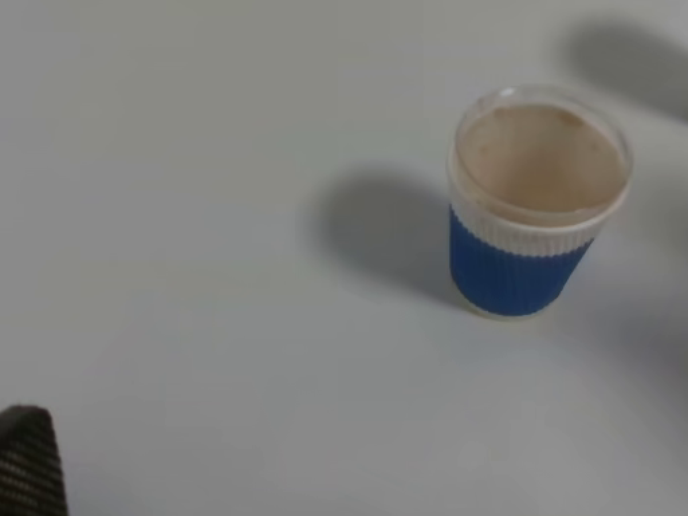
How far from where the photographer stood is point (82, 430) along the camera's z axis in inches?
14.48

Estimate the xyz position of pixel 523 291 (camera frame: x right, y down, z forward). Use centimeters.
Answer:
(8.3, 1.5, 37.7)

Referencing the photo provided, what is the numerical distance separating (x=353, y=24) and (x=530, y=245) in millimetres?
267

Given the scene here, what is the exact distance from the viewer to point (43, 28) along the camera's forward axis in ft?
1.813

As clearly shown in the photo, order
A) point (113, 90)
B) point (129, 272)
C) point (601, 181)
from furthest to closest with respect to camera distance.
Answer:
point (113, 90) > point (129, 272) > point (601, 181)

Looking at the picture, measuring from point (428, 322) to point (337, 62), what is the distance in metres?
0.206

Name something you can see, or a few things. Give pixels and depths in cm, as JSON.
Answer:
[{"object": "blue-sleeved paper cup", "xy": [533, 215], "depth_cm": 32.8}]

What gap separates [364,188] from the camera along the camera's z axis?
0.461m

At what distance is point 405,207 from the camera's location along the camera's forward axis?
45.1 centimetres

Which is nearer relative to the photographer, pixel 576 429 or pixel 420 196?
pixel 576 429

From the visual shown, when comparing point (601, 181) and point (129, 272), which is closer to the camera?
point (601, 181)

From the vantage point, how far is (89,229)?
444 mm

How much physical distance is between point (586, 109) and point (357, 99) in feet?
0.607

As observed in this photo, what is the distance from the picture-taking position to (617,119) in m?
0.491

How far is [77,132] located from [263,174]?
0.120 meters

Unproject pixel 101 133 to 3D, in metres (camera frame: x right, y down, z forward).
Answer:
(-0.145, -0.075, 0.490)

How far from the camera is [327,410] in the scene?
37.3cm

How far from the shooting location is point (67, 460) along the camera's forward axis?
359 millimetres
